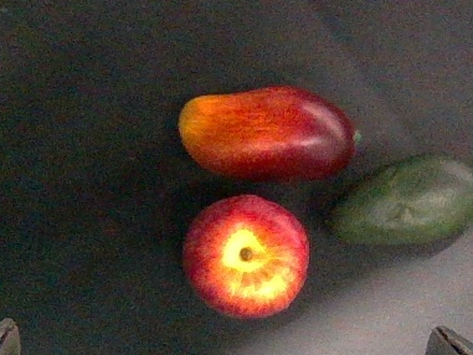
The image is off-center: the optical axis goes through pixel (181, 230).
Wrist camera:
(1) How would the fingertips need to move, in m along the camera axes x right, y down, z forward, to reach the red apple? Give x, y, z.
Solution: (0.030, -0.008, 0.188)
